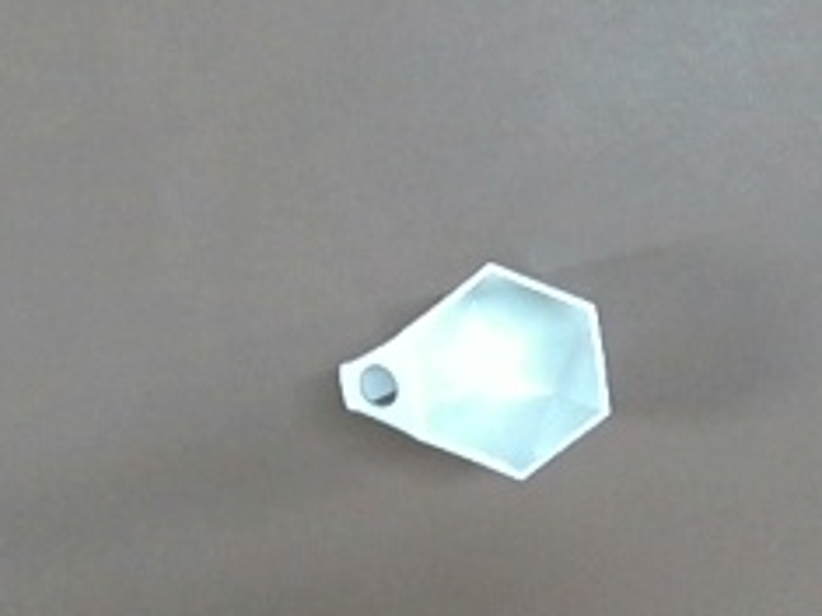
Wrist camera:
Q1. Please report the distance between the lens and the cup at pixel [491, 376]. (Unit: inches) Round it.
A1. 24 inches

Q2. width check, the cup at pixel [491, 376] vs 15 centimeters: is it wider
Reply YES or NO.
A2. NO

